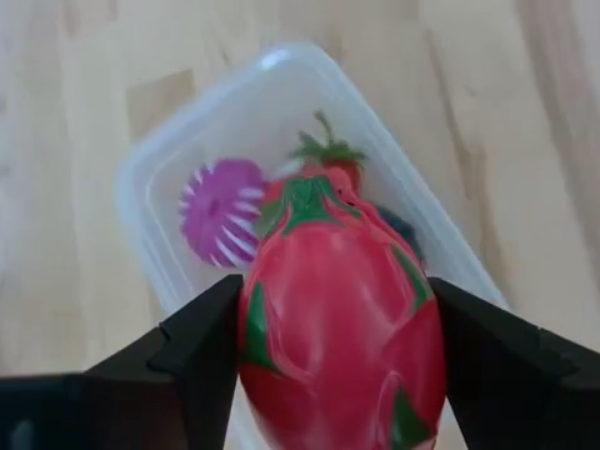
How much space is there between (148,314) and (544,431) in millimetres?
220

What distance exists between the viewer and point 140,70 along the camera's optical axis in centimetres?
26.2

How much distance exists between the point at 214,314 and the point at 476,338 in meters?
0.052

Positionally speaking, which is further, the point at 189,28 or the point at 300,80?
the point at 189,28

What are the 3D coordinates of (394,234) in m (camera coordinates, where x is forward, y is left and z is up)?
(0.090, -0.021, -0.002)

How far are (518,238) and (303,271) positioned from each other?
163 mm

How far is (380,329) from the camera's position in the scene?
2.89 inches

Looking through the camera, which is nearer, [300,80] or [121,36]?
[300,80]

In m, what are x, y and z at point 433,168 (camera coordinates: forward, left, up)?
(0.214, -0.071, 0.030)

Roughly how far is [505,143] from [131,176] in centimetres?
18.8

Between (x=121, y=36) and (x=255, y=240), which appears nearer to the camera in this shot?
(x=255, y=240)

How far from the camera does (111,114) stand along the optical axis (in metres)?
0.262

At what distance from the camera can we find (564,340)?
69mm

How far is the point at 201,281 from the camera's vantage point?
234mm

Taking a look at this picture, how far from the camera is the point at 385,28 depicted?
22.9 centimetres

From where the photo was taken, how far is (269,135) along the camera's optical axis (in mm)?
237

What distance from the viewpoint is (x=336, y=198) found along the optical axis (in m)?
0.092
